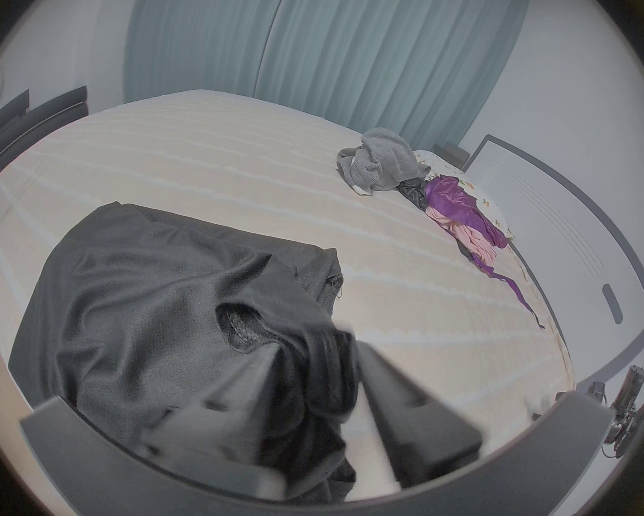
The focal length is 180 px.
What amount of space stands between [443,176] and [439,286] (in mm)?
381

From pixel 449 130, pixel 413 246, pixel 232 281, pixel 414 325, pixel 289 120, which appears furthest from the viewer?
pixel 449 130

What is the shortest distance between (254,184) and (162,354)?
0.805ft

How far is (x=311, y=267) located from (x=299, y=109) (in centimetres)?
151.6

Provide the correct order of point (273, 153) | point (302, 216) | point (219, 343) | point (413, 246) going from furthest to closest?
point (273, 153)
point (413, 246)
point (302, 216)
point (219, 343)

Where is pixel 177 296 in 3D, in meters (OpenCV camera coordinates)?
(-0.127, 0.035, 0.135)

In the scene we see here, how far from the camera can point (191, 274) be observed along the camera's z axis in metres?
0.159

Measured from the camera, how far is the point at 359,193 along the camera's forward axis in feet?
1.167

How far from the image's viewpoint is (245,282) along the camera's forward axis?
17.6cm

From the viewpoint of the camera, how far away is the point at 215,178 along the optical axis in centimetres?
23.8

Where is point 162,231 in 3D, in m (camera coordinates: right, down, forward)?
(-0.166, -0.027, 0.154)

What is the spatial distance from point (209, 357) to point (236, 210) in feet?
0.543

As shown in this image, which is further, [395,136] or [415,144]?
[415,144]

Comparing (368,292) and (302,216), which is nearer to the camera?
(368,292)

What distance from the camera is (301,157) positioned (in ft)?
1.267

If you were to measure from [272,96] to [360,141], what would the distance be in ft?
3.066

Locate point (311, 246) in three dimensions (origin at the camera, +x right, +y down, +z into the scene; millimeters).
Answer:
(-12, -13, 199)

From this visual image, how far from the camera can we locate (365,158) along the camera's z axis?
0.348 meters

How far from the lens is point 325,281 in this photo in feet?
0.584

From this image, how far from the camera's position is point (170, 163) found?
0.743 ft

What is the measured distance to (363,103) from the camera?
1101 mm

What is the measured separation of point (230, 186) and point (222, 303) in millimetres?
172

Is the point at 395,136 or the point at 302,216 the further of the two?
the point at 395,136
